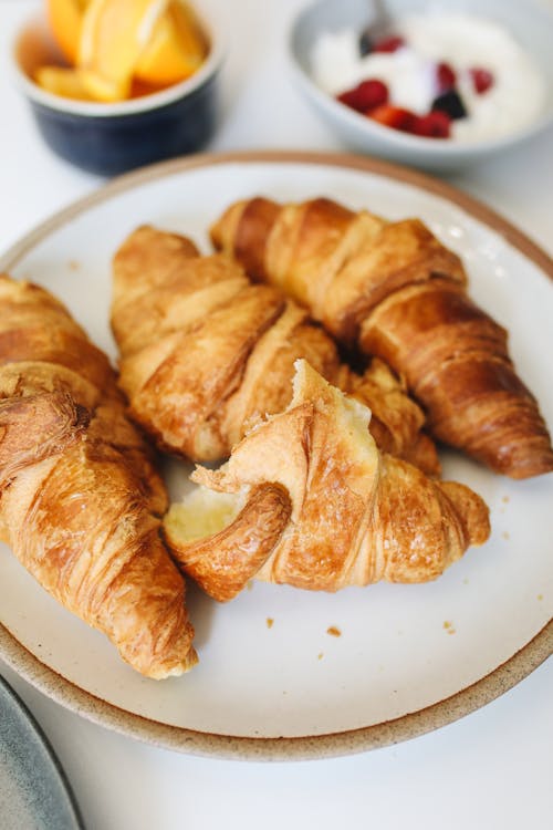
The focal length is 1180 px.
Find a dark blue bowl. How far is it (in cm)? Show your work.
Position in the image: (123, 120)
Endpoints: (28, 100), (214, 126)
Size in the image = √((214 − 28)² + (126 − 100)²) = 188 px
Real size ≈ 9.5 cm
Distance from the camera = focal length × real size / size in the image = 1180 × 9.5 / 188 = 59.6 cm
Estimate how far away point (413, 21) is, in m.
0.673
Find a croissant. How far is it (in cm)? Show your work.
Position in the image: (319, 506)
Endpoints: (170, 508), (484, 506)
Size in the image = √((484 − 170)² + (508 − 506)²) = 314 px
Real size ≈ 12.0 cm
Distance from the camera = focal length × real size / size in the image = 1180 × 12.0 / 314 = 45.1 cm
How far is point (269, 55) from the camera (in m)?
0.711
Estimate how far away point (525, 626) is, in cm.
46.1
